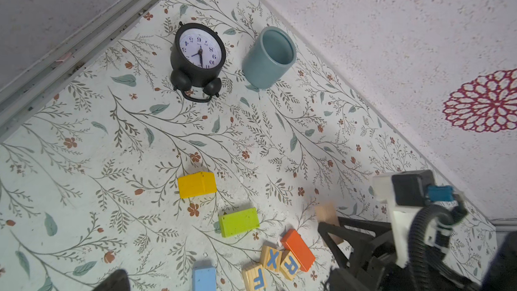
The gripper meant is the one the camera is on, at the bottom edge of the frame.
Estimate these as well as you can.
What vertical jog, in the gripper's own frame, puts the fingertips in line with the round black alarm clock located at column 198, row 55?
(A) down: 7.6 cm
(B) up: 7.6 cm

(B)

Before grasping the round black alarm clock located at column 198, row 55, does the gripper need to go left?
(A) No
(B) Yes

(B)

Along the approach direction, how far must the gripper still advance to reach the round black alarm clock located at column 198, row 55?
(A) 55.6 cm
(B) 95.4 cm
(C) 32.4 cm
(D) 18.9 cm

(C)

